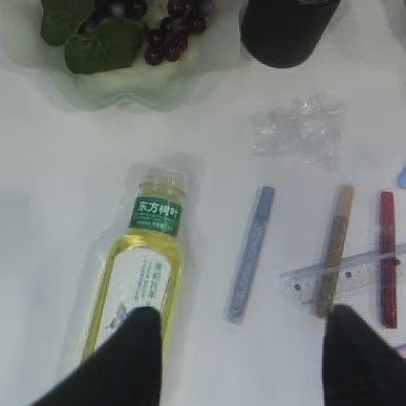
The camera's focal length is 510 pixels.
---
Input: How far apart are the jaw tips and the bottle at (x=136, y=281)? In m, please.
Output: 0.285
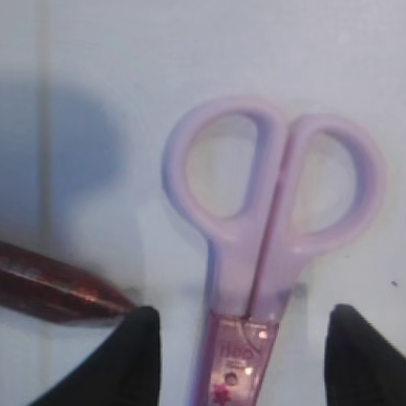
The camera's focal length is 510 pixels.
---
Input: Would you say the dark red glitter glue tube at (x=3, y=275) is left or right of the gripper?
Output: left
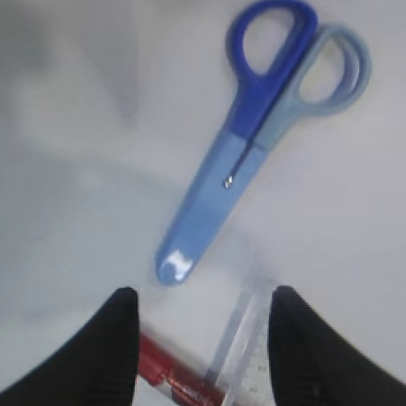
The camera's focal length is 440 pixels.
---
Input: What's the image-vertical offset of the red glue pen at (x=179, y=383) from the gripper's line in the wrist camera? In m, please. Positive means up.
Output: -0.066
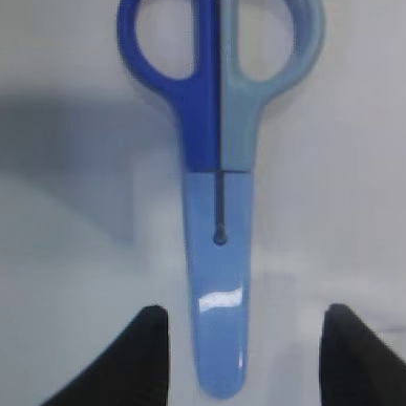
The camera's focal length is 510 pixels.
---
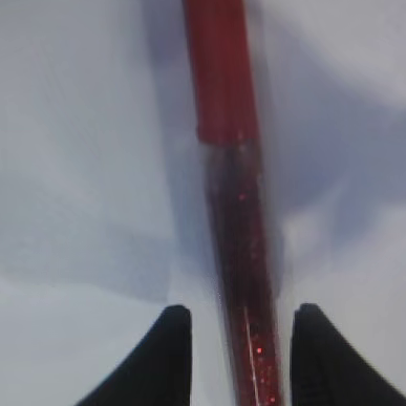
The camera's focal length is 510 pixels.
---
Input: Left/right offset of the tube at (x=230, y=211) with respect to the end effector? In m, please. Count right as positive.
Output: -0.003
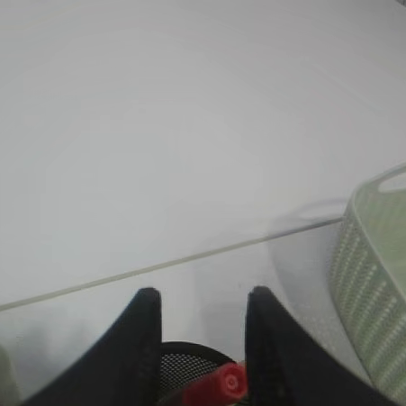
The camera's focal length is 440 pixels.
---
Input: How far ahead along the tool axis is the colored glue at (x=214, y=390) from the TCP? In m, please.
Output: 0.024
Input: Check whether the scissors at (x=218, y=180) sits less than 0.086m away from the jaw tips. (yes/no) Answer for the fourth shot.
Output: yes
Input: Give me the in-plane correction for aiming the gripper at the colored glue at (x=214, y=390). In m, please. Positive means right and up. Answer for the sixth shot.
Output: (+0.004, -0.048)
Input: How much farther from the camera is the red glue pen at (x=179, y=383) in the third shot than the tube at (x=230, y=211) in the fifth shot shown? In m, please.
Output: 0.063
